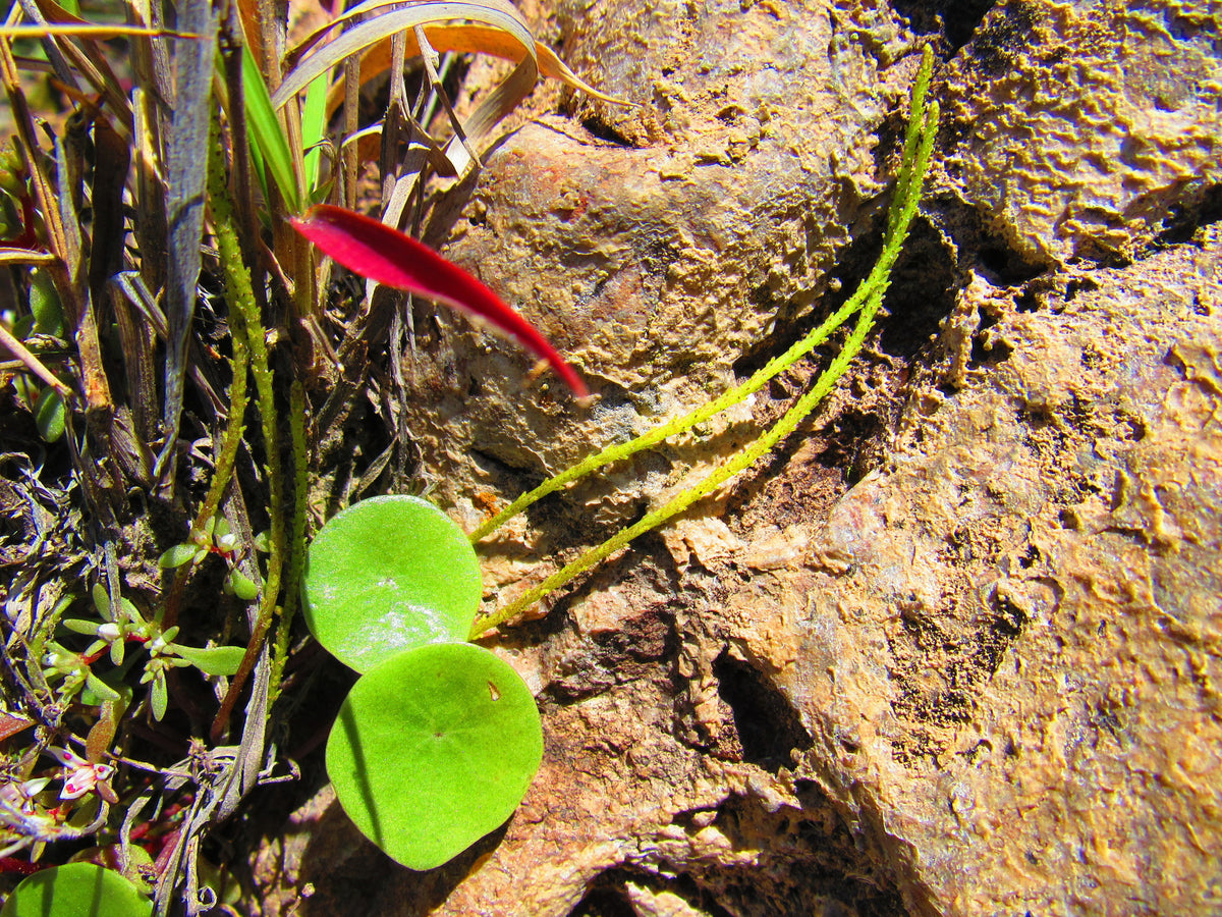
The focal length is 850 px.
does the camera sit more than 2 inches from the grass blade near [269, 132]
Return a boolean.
True
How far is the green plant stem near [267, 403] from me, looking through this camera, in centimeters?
Somewhere near 9.6 centimeters.
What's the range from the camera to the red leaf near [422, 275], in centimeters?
7.8 centimeters or so.
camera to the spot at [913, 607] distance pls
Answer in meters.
That's 0.100 meters.
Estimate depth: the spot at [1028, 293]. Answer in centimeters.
Roughly 11.0 centimeters.
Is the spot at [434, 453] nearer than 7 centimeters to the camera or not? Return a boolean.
False
